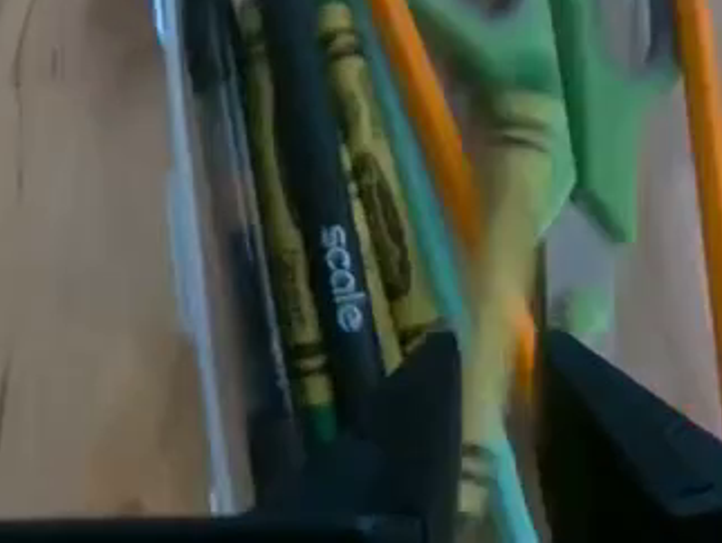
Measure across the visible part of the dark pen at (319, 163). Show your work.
True size: about 1.1 cm
Opposite edges: (285, 170), (342, 159)
Size in the image = sqrt((342 - 285)^2 + (170 - 159)^2) = 58 px
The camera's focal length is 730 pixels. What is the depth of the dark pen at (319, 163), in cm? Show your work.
Distance from the camera = focal length * true size / size in the image = 730 * 1.1 / 58 = 13.8 cm
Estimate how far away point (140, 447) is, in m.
0.13
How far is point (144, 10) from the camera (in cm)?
14.7
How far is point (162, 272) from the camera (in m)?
0.14
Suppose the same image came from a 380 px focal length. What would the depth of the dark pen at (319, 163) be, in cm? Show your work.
Distance from the camera = focal length * true size / size in the image = 380 * 1.1 / 58 = 7.2 cm
